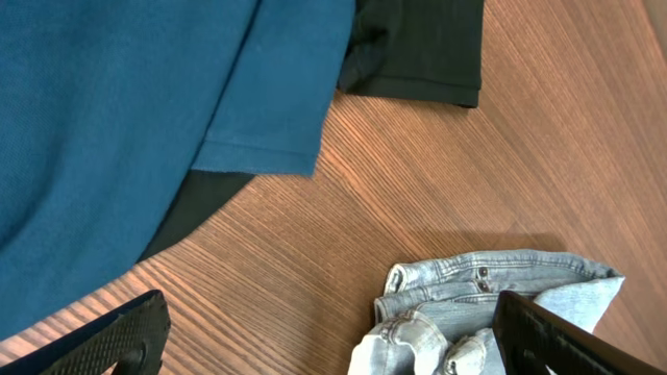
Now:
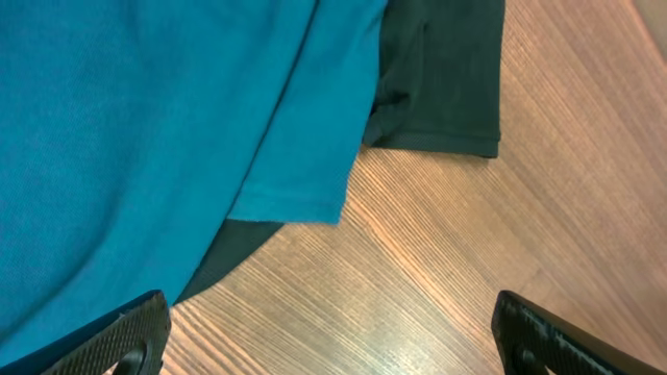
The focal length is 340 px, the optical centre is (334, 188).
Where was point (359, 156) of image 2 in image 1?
[333, 103]
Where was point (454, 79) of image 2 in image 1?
[436, 21]
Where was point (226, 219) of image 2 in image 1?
[190, 170]
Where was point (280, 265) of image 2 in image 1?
[253, 219]
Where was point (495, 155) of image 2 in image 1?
[475, 105]
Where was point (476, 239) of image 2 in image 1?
[454, 191]
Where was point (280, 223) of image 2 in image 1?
[251, 174]
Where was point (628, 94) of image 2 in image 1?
[609, 44]
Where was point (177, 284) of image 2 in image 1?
[139, 243]
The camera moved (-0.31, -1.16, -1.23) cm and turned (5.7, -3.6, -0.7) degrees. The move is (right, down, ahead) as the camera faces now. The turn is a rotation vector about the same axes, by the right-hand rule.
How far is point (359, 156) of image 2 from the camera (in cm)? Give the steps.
In image 1: (333, 103)
Lens distortion: small
Without the rotation = (333, 103) rotated by (-5.7, 3.6, 0.7) degrees = (355, 138)
Parallax in y = 138 − 156 = -18 px
Pixels from centre = 138 − 188 = -50 px
Depth = (focal length × move down − pixels from centre × move ahead) / parallax = (340 × (-1.16) − (-50) × (-1.23)) / (-18) = (-394.4 − 61.5) / (-18) = -455.9 / (-18) = 25.3 cm
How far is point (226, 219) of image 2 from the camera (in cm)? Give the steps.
In image 1: (190, 170)
Lens distortion: small
Without the rotation = (190, 170) rotated by (-5.7, 3.6, 0.7) degrees = (215, 202)
Parallax in y = 202 − 219 = -17 px
Pixels from centre = 202 − 188 = 14 px
Depth = (focal length × move down − pixels from centre × move ahead) / parallax = (340 × (-1.16) − 14 × (-1.23)) / (-17) = (-394.4 − (-17.22)) / (-17) = -377.18 / (-17) = 22.2 cm
